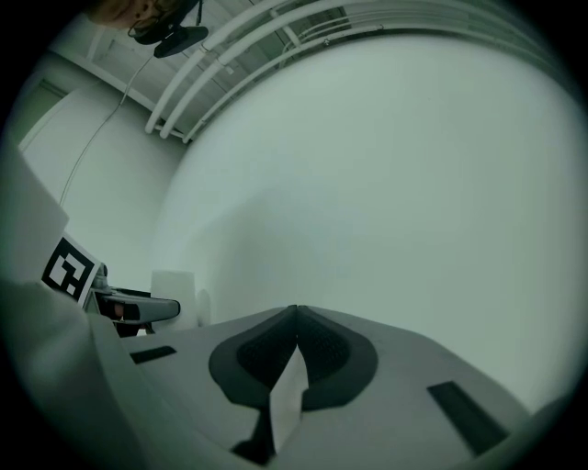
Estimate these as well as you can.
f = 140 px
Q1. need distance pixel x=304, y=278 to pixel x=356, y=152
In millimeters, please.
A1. 177 mm.

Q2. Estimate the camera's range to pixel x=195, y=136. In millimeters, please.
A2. 1204 mm.

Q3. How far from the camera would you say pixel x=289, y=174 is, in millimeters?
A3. 210 mm.

